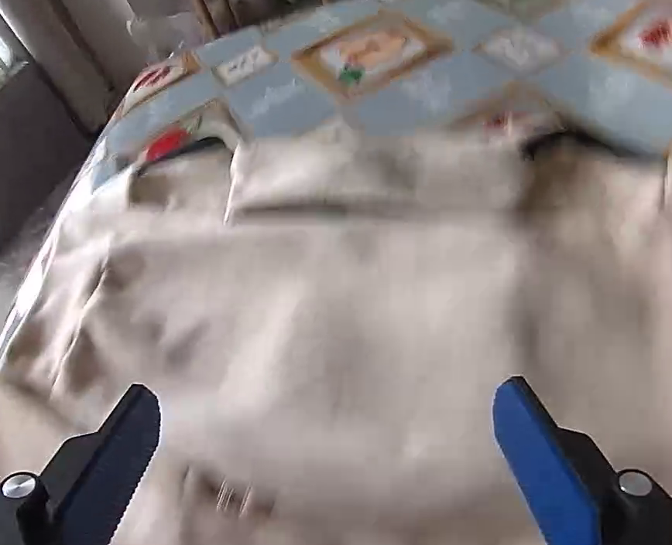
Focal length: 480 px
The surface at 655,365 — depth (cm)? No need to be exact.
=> Its depth is about 19 cm.
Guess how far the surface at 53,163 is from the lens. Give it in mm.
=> Maybe 1333 mm.
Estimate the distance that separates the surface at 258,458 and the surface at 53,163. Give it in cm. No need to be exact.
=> They're about 150 cm apart.
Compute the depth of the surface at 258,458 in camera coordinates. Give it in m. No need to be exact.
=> Maybe 0.21 m.
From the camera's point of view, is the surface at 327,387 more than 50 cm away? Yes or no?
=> no
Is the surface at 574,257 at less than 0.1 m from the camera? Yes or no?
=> no
